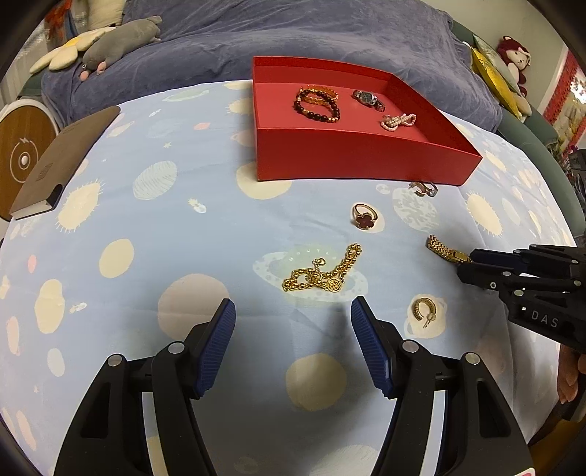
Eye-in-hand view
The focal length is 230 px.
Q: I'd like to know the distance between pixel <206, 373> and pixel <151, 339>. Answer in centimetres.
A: 6.7 centimetres
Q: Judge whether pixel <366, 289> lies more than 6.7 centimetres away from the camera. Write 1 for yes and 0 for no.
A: 1
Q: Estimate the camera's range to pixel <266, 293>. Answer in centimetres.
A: 13.4 centimetres
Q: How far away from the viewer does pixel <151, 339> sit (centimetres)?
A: 11.0 centimetres
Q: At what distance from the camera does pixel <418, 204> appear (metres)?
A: 0.188 metres
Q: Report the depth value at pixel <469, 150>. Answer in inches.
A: 7.4 inches
